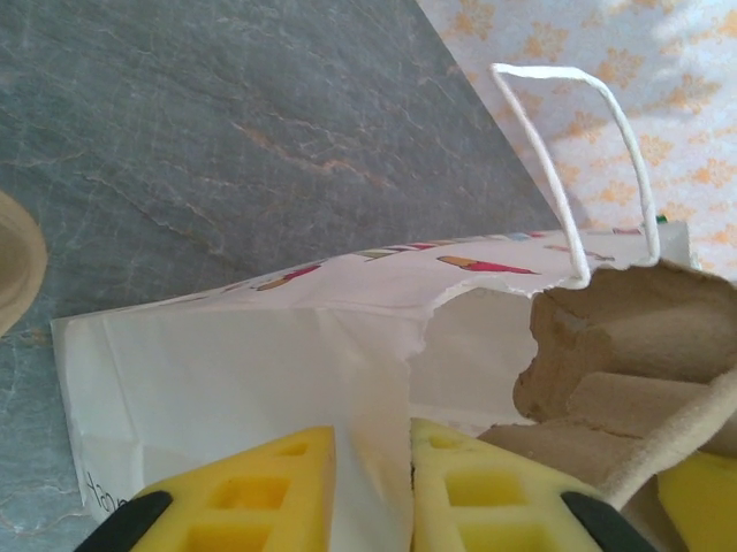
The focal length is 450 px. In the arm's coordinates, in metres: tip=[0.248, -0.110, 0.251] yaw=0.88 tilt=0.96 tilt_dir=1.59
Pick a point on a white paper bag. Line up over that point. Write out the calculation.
White paper bag: at (362, 342)
Where the gripper would land: (363, 443)
Offset right in the picture: about -0.007 m
Offset up in the picture: about 0.021 m
Picture right, in the arm's axes = (cos(yaw), sin(yaw)) = (cos(0.88), sin(0.88)) = (0.637, 0.771)
Picture up, in the arm's axes = (-sin(yaw), cos(yaw)) = (-0.771, 0.637)
Move = offset right * picture right + offset up * picture up = -0.007 * (0.637, 0.771) + 0.021 * (-0.771, 0.637) = (-0.021, 0.008) m
Goal = tip + move = (0.248, -0.110) + (-0.021, 0.008) = (0.227, -0.102) m
Distance to move = sqrt((-0.021)^2 + 0.008^2) = 0.022 m
Lined up already (within 0.02 m)? 0.022 >= 0.02, so no
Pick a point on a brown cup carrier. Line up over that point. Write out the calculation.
Brown cup carrier: at (21, 238)
Where the gripper would land: (363, 443)
Offset right in the picture: about -0.034 m
Offset up in the picture: about 0.066 m
Picture right, in the arm's axes = (cos(yaw), sin(yaw)) = (cos(0.88), sin(0.88)) = (0.637, 0.771)
Picture up, in the arm's axes = (-sin(yaw), cos(yaw)) = (-0.771, 0.637)
Move = offset right * picture right + offset up * picture up = -0.034 * (0.637, 0.771) + 0.066 * (-0.771, 0.637) = (-0.073, 0.016) m
Goal = tip + move = (0.248, -0.110) + (-0.073, 0.016) = (0.175, -0.094) m
Distance to move = sqrt((-0.073)^2 + 0.016^2) = 0.075 m
Lined up already (within 0.02 m)? 0.075 >= 0.02, so no
